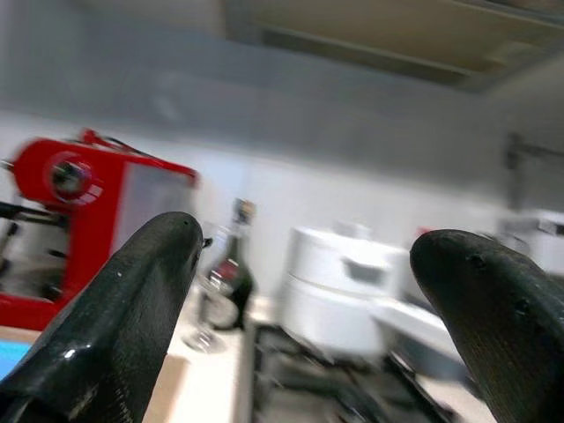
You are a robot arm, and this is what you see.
Question: Quick one: point [33, 171] or point [133, 404], which is farther out from the camera?
Answer: Point [33, 171]

Question: depth of point [330, 306]
Answer: 50.1 cm

Question: In this picture, how far from the camera is point [384, 152]?
Answer: 77.4 cm

Question: what's the real distance point [333, 346] to point [18, 191]
Answer: 49.4 cm

Question: How far off is point [270, 398] from whoever took this picture?
Answer: 42.3 cm

Question: From where this photo was taken, how far away is point [333, 346]?
Answer: 49.6 cm

